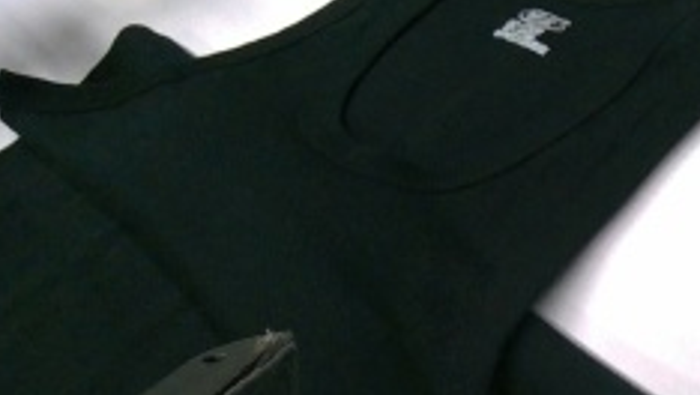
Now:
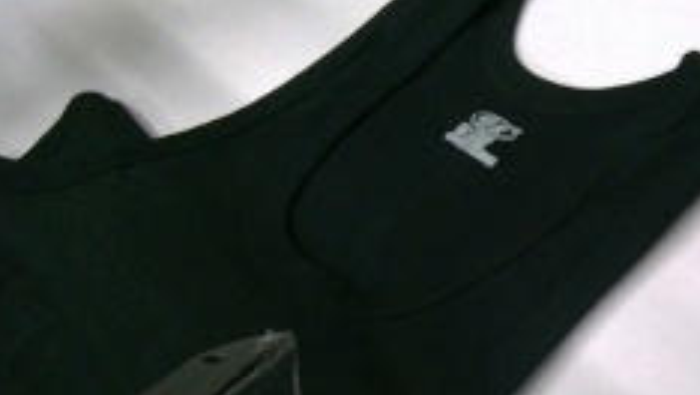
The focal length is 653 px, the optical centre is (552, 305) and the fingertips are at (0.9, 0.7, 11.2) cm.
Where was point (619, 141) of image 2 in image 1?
[672, 18]
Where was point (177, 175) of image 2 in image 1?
[228, 84]
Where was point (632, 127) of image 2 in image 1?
[684, 5]
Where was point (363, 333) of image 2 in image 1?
[429, 204]
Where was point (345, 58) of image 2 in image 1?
out of view
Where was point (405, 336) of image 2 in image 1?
[471, 202]
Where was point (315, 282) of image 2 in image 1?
[376, 165]
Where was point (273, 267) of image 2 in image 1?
[332, 156]
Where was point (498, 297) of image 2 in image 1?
[562, 162]
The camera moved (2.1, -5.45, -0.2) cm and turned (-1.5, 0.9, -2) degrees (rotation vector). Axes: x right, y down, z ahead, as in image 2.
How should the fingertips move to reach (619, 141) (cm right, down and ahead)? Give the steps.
In image 1: (672, 18)
Lens distortion: small
Corrected for the turn = (672, 18) rotated by (1.5, -0.9, 2) degrees = (673, 2)
Shift in y = 2 - 141 = -139 px
Pixels from centre = 2 - 305 = -303 px
Depth = (focal length · move down - pixels from centre · move ahead) / shift = (653 · (-5.45) - (-303) · (-0.2)) / (-139) = (-3558.85 - 60.6) / (-139) = -3619.45 / (-139) = 26.0 cm
Right of the camera = (x - centre x) · depth / focal length = (619 - 552) · 26.0 / 653 = 2.7 cm
Down from the camera = (y - centre y) · depth / focal length = (141 - 305) · 26.0 / 653 = -6.5 cm
Offset = (right, down, depth) - fingertips = (2.7, -6.5, 26.0) - (0.9, 0.7, 11.2) = (1.8, -7.2, 14.8) cm
Is that point where the fingertips would close? no
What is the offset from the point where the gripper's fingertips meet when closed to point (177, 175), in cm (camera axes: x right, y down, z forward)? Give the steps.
In image 1: (228, 84)
Lens distortion: small
Corrected for the turn = (228, 84) rotated by (1.5, -0.9, 2) degrees = (220, 51)
Shift in y = 51 - 175 = -124 px
Pixels from centre = 51 - 305 = -254 px
Depth = (focal length · move down - pixels from centre · move ahead) / shift = (653 · (-5.45) - (-254) · (-0.2)) / (-124) = (-3558.85 - 50.8) / (-124) = -3609.65 / (-124) = 29.1 cm
Right of the camera ≈ -16.9 cm
Down from the camera ≈ -5.9 cm
Offset = (right, down, depth) - fingertips = (-16.9, -5.9, 29.1) - (0.9, 0.7, 11.2) = (-17.8, -6.6, 17.9) cm
Is that point where the fingertips would close? no
